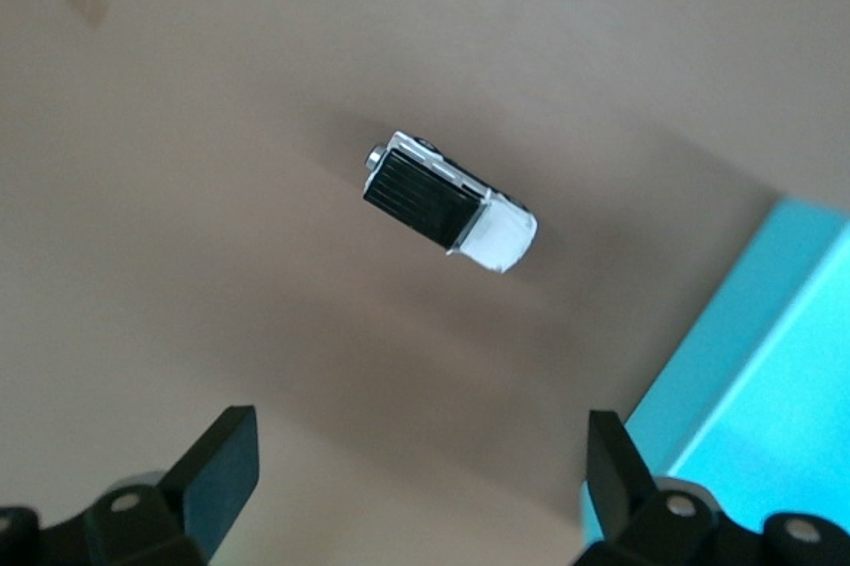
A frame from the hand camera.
end effector centering move for the jeep at column 447, row 202: Right by 0.1 centimetres / up by 4.6 centimetres.
tool tip to the jeep at column 447, row 202 along axis: 21.8 centimetres.
